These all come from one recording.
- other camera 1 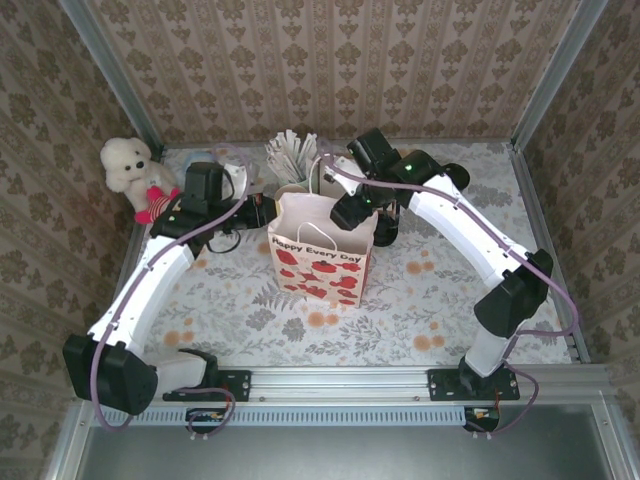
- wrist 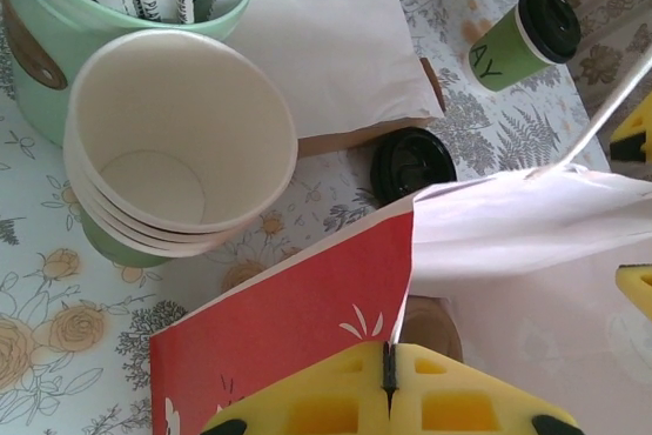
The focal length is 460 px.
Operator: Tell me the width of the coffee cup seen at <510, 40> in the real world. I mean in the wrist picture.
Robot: 72 millimeters
